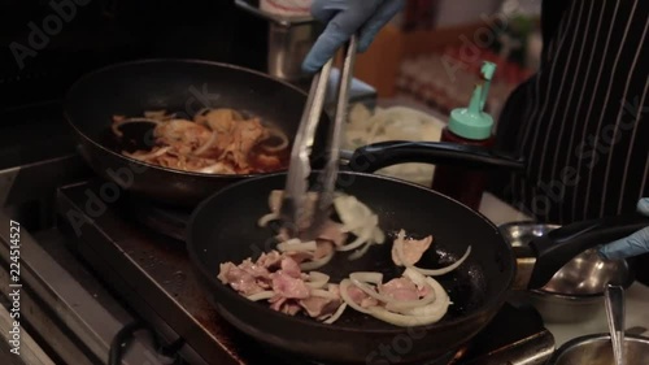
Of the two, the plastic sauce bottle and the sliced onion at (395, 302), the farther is the plastic sauce bottle.
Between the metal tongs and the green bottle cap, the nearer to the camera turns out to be the metal tongs.
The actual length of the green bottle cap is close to 0.3 ft.
